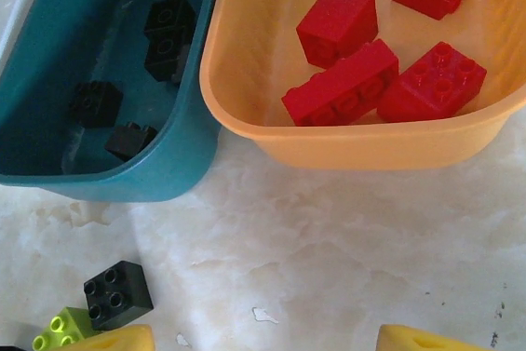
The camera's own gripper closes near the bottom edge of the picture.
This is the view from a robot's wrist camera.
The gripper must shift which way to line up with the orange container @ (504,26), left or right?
The lateral correction needed for the orange container is to the right.
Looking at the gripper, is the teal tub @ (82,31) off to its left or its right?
Relative to my fingers, the teal tub is on my left.
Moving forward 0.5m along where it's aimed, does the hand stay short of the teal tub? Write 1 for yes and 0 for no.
0
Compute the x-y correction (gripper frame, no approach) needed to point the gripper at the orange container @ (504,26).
The alignment correction needed for the orange container @ (504,26) in the gripper frame is 0.133m to the right and 0.074m up.
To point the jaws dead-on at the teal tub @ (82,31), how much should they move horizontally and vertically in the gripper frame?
To line the gripper up with the teal tub @ (82,31) in its own frame, it should move 0.156m to the left and 0.071m up.
